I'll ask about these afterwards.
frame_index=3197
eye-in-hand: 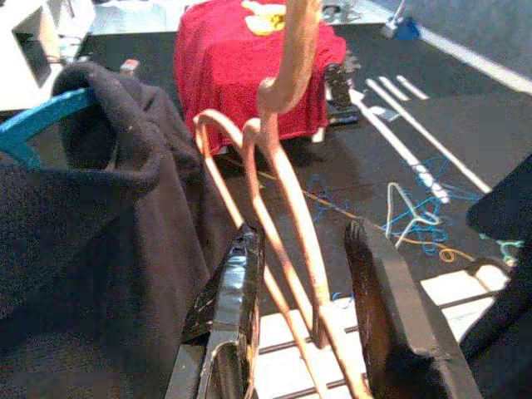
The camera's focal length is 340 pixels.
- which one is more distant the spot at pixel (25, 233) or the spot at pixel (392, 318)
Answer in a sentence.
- My answer is the spot at pixel (25, 233).
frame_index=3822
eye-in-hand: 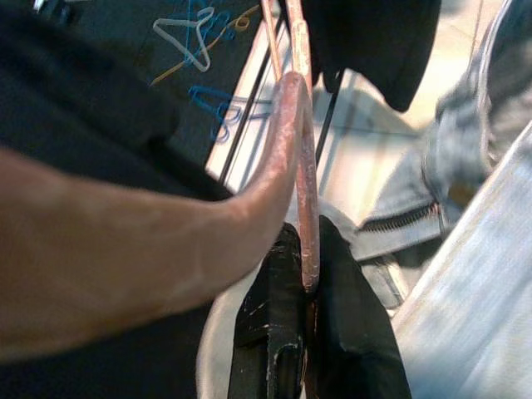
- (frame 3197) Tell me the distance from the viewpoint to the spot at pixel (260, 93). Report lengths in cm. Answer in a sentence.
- The spot at pixel (260, 93) sits about 12.7 cm away.
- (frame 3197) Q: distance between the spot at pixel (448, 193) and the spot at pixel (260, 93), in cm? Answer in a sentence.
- I get 132.4 cm.
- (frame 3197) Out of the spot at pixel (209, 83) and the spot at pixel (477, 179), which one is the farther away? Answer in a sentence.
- The spot at pixel (477, 179) is more distant.
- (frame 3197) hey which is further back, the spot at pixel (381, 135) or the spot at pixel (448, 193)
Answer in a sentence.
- The spot at pixel (381, 135) is farther.
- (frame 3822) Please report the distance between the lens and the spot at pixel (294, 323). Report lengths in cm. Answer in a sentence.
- I'd estimate 6.2 cm.
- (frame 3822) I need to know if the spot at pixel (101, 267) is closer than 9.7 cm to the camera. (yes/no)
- Yes
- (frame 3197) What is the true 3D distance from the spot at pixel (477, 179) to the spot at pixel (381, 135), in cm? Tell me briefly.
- Around 42.6 cm, point to point.
